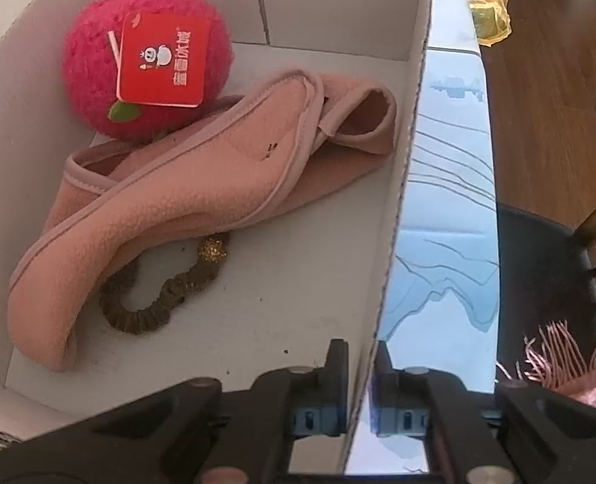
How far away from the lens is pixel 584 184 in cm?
101.3

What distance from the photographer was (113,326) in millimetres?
235

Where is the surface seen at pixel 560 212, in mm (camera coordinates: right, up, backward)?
(662, 80, -992)

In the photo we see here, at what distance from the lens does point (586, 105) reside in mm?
1119

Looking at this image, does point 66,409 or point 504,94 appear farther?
point 504,94

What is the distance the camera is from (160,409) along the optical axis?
0.075 meters

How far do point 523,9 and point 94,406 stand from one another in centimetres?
173.4

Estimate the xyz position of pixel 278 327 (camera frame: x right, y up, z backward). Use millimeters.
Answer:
(-11, -44, -228)

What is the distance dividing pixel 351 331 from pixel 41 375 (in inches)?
7.30

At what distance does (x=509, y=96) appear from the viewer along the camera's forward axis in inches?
45.41

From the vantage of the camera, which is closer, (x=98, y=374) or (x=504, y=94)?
(x=98, y=374)

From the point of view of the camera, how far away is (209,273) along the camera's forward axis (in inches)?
9.42

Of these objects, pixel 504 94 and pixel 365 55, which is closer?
pixel 365 55

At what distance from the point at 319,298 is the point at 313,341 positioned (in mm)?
23

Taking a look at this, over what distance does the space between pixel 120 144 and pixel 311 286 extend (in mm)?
147

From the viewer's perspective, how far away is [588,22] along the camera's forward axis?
129.6 centimetres

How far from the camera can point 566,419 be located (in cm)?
6.6
